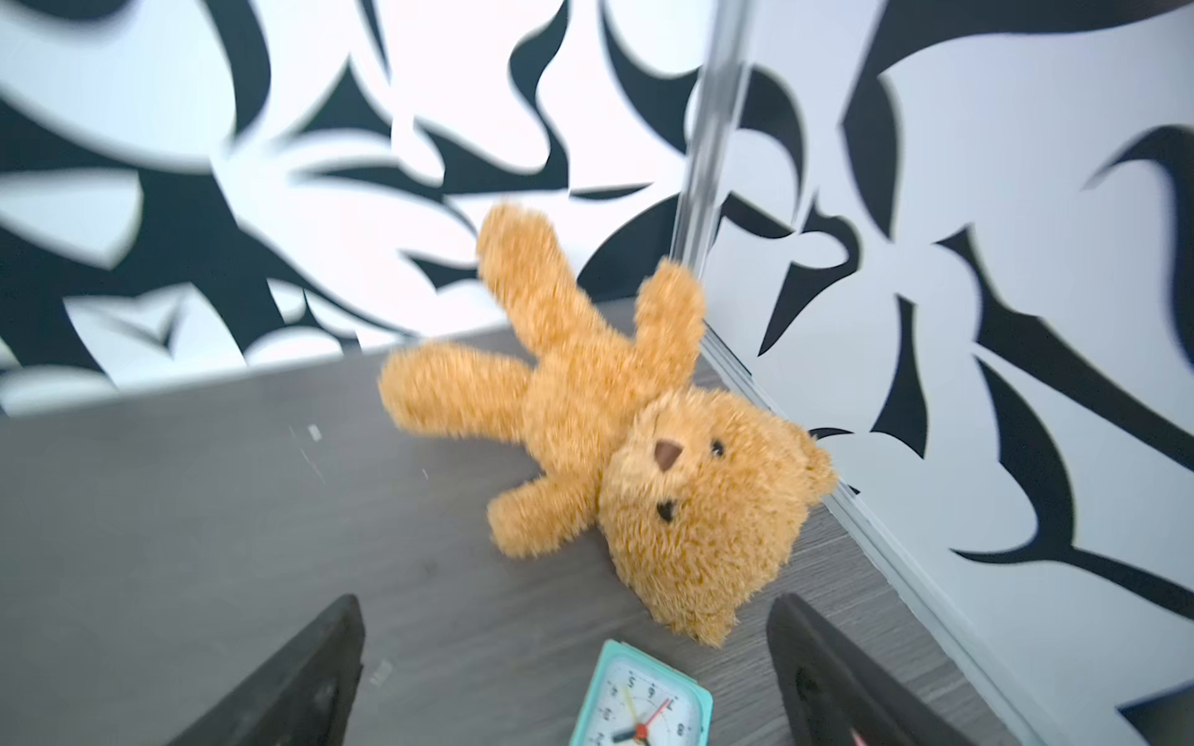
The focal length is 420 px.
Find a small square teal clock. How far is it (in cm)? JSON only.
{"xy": [638, 704], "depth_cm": 21.8}
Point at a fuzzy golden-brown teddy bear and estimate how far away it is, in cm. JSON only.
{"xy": [614, 413], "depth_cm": 30.1}
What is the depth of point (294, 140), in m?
0.373
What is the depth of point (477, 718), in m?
0.239
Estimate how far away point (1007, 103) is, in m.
0.234
